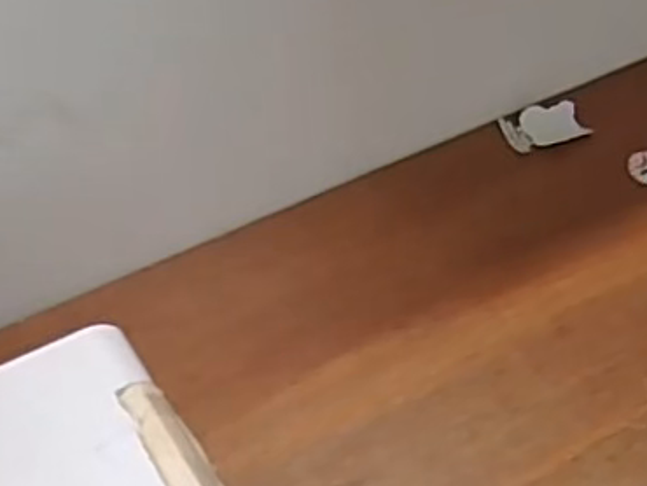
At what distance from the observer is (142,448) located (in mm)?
708

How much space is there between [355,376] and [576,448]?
0.739ft

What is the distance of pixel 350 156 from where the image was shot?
1.200 metres

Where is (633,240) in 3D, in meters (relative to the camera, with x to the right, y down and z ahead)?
(0.343, -0.004, 1.049)

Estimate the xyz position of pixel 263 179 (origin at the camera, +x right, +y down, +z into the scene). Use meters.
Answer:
(-0.066, -0.073, 1.160)

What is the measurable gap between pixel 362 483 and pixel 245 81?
0.470m

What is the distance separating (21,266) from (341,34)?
16.83 inches

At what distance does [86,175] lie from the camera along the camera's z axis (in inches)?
42.57

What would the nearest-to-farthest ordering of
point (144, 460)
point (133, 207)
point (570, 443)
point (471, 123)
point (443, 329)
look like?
point (144, 460) → point (570, 443) → point (443, 329) → point (133, 207) → point (471, 123)

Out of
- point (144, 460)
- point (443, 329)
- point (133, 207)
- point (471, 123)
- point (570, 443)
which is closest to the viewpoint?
point (144, 460)

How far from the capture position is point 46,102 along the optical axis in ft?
3.430

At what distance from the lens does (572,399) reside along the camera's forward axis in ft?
3.002

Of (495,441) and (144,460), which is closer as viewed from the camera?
(144,460)

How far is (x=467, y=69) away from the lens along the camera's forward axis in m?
1.216

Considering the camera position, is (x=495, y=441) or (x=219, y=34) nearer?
(x=495, y=441)

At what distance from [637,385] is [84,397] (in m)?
0.505

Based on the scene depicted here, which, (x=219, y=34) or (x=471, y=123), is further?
(x=471, y=123)

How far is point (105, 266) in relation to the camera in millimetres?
1124

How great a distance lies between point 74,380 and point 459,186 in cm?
53.7

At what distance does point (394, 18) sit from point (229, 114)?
220mm

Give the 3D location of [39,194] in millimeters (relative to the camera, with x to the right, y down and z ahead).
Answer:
(-288, -48, 1075)

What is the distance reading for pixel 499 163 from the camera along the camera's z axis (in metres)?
1.152

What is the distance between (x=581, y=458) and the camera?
868mm
